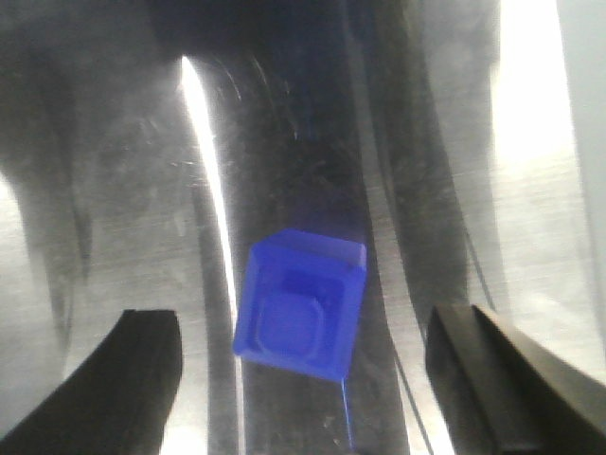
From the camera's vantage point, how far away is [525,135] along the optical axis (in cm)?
23.6

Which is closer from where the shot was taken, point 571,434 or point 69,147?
point 571,434

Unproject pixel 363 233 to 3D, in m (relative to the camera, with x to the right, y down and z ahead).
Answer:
(0.032, 0.011, 0.247)

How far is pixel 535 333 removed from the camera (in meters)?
0.239

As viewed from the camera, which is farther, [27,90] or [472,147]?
[27,90]

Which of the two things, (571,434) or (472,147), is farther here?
(472,147)

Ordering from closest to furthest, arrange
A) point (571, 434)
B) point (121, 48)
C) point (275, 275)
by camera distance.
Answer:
1. point (571, 434)
2. point (275, 275)
3. point (121, 48)

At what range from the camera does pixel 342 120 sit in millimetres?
246

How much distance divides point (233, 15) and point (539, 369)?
22.8 centimetres

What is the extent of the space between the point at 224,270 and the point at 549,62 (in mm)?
195

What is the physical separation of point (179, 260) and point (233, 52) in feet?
0.378

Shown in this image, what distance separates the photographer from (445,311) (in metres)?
0.106

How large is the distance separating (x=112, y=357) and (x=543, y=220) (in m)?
0.214

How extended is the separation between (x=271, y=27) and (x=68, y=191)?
14.2cm

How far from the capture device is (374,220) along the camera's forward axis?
24.6 cm

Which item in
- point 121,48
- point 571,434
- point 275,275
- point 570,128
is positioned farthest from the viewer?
point 121,48

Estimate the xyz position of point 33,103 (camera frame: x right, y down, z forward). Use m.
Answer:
(-0.149, -0.060, 0.264)

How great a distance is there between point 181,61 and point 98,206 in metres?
0.091

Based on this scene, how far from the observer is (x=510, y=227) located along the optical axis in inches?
9.40

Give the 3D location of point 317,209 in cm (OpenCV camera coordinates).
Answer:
(0.8, -0.1, 24.9)

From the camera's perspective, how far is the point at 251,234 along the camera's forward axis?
252 mm

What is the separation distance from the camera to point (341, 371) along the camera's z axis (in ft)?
0.578

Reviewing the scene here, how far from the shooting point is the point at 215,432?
0.847 feet
